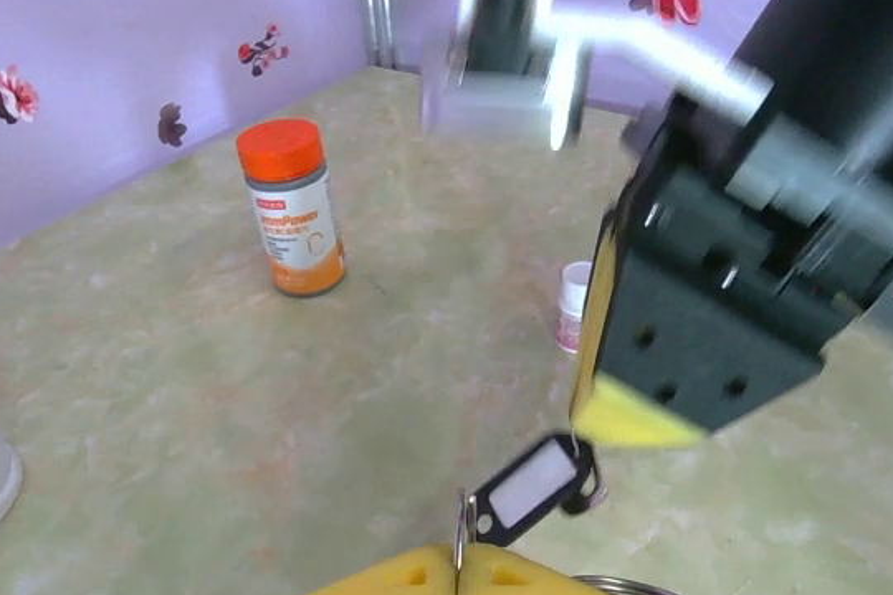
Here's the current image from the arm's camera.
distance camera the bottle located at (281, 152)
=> approximately 385 millimeters
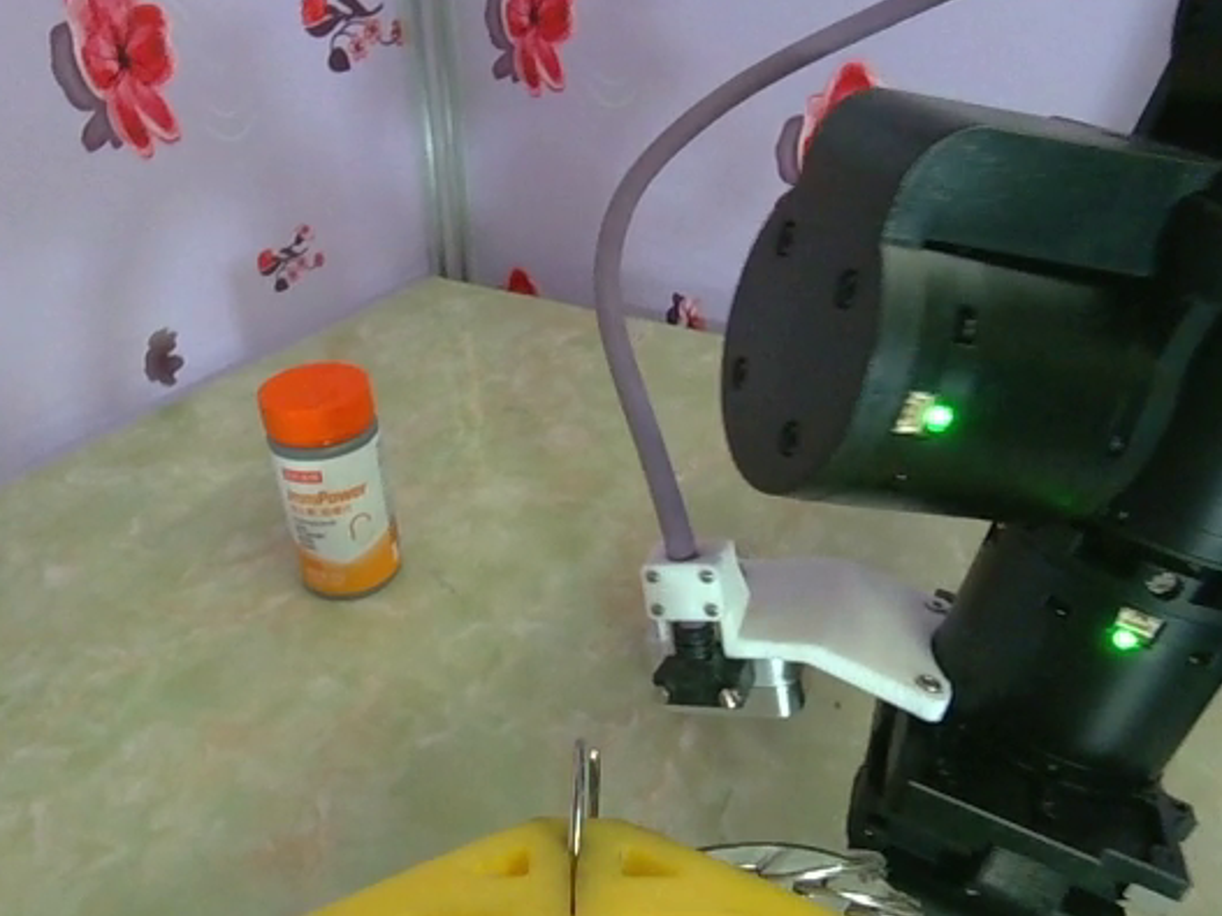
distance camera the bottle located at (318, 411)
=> approximately 405 millimeters
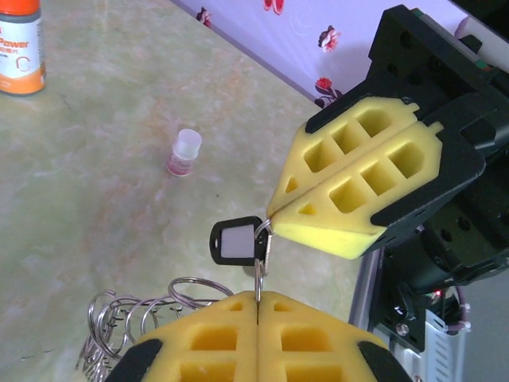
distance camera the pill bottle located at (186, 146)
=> approximately 328 millimeters
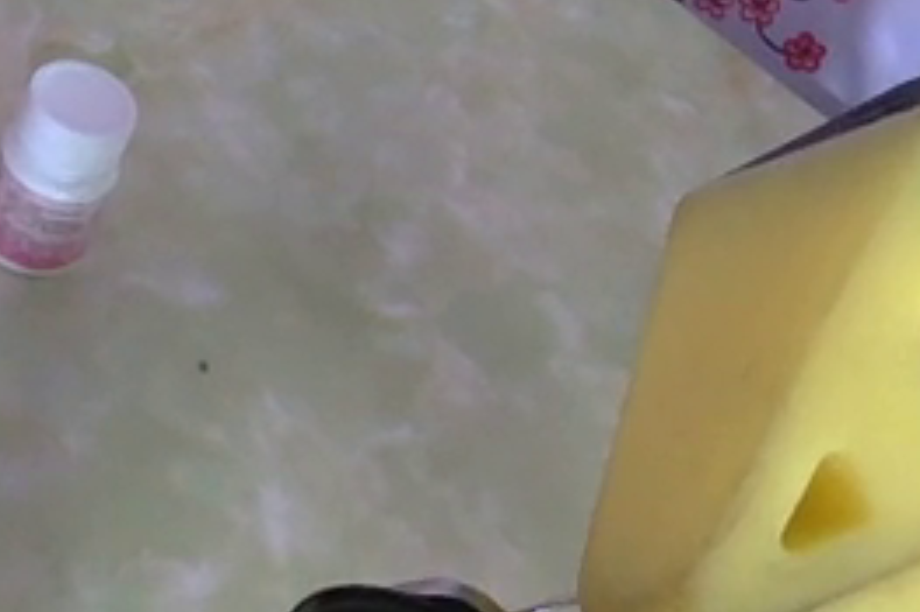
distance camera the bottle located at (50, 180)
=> approximately 325 millimeters
